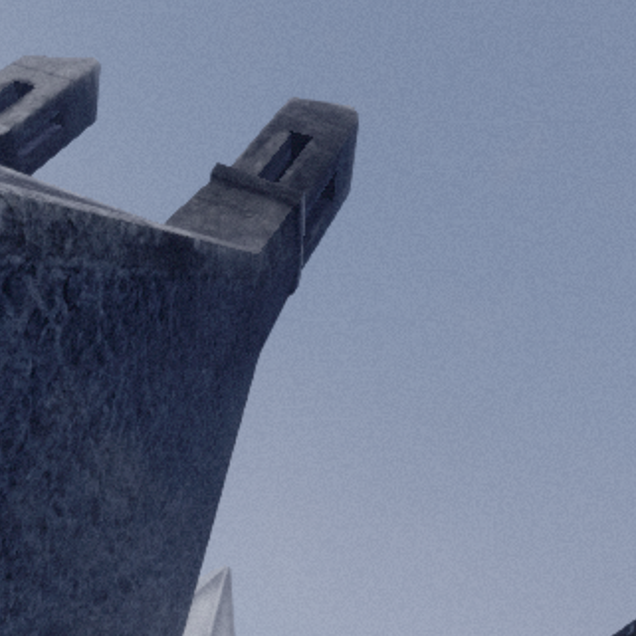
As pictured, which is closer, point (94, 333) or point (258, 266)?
point (94, 333)

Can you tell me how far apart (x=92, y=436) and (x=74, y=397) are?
680 millimetres

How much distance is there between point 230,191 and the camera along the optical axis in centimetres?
840

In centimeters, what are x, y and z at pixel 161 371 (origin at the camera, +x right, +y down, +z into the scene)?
(-147, 45, 580)

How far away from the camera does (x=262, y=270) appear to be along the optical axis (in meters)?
7.71

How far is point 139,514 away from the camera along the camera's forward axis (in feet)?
22.4

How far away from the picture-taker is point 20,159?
10763mm

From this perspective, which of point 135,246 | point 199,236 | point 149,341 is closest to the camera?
point 135,246

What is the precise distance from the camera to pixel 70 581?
5.78m

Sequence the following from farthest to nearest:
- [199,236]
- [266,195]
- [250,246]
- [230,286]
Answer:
[266,195]
[250,246]
[230,286]
[199,236]

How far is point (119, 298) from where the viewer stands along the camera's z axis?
14.4ft

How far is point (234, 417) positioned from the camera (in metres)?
8.75

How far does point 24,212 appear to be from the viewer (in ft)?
10.1

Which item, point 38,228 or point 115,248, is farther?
point 115,248

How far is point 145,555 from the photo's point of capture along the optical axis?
24.2ft

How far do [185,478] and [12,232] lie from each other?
5280mm

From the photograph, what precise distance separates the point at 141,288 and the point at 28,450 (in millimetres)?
1347

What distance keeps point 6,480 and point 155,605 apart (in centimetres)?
485

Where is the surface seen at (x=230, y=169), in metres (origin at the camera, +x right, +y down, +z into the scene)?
(-1.26, -2.12, 8.58)

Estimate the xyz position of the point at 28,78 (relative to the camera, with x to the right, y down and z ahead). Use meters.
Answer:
(-5.70, -4.70, 11.13)

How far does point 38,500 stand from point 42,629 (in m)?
1.78

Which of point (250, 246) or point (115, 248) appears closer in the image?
point (115, 248)

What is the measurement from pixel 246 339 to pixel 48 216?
16.1 ft
